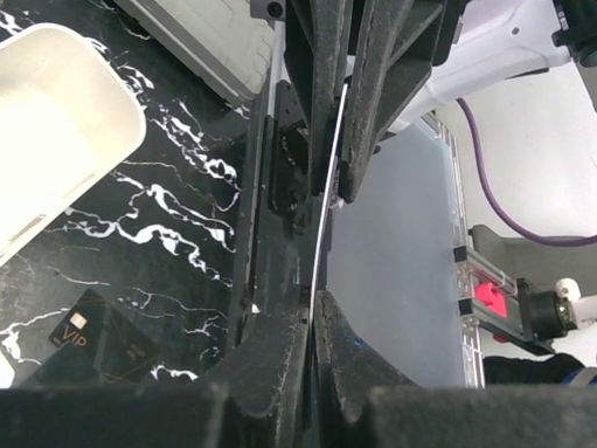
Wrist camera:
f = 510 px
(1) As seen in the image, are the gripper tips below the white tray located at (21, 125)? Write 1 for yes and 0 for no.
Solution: 1.
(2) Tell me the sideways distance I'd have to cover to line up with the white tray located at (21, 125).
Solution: Left by 0.230 m.
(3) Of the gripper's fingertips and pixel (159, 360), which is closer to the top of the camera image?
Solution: The gripper's fingertips.
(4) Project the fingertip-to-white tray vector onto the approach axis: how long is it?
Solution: Approximately 0.238 m.
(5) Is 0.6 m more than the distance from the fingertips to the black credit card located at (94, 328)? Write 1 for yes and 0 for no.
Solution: 1
